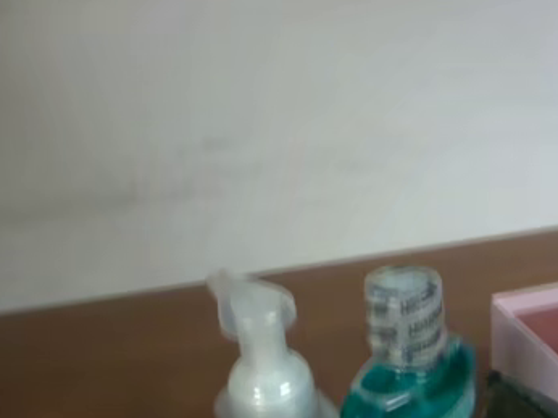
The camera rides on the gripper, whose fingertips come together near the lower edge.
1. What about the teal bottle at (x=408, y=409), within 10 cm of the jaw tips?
No.
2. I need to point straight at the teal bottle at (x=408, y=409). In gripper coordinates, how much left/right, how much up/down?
Right 7.3 cm, down 9.0 cm.
